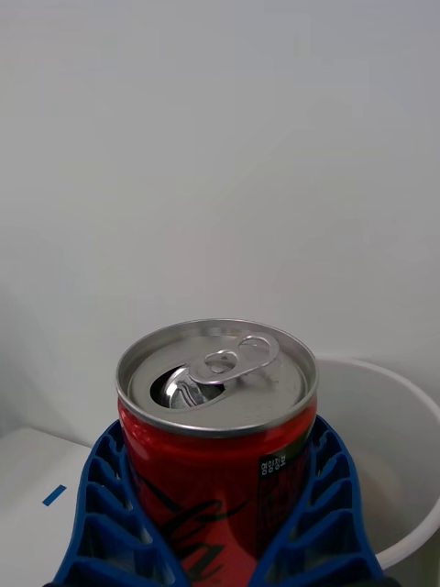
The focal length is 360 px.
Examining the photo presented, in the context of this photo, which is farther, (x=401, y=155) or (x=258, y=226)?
(x=258, y=226)

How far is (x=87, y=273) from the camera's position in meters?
0.48

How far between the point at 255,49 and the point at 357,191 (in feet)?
0.44

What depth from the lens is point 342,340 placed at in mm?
322

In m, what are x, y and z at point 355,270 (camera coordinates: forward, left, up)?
(0.294, -0.112, 0.020)

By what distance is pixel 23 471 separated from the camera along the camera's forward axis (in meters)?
0.65

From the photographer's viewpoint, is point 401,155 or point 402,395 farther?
point 402,395

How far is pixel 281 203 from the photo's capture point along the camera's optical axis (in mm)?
307

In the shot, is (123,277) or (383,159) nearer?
(383,159)

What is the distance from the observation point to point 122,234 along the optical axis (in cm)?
41.8

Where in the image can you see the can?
(217, 432)

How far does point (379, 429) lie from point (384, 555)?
0.14 metres

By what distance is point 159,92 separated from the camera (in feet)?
1.07

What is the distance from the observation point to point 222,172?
32.3cm

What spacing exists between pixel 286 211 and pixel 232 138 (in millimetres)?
78

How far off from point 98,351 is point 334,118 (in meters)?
0.44

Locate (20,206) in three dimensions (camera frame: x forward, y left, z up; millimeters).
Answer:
(496, 275, 122)

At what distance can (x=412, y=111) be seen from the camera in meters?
0.24
